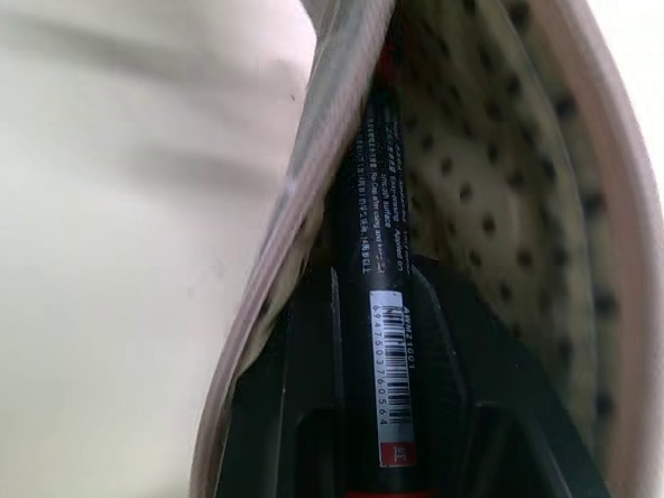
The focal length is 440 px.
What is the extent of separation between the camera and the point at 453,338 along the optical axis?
2.61 inches

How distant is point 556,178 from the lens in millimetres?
76

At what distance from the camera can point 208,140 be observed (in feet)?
0.504

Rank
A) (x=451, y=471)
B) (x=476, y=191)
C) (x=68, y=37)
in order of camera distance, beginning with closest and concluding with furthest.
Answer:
(x=451, y=471)
(x=476, y=191)
(x=68, y=37)

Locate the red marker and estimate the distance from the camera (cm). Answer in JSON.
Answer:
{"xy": [378, 236], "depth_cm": 8.1}

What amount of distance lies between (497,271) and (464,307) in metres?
0.020

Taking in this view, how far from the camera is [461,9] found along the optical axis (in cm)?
7.6

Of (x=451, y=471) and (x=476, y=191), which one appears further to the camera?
(x=476, y=191)

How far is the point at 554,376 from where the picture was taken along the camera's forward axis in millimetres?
79

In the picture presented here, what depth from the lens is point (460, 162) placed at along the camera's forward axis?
0.093m

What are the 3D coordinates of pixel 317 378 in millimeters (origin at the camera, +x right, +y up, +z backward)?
(-2, -18, -62)

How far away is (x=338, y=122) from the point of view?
0.075 meters

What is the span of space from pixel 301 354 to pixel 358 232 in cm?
2.6

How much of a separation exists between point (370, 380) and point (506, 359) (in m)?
0.022

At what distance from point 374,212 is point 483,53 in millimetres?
34

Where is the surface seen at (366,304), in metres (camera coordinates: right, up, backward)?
(0.006, -0.010, -0.077)

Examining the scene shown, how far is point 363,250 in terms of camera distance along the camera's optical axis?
0.262 feet
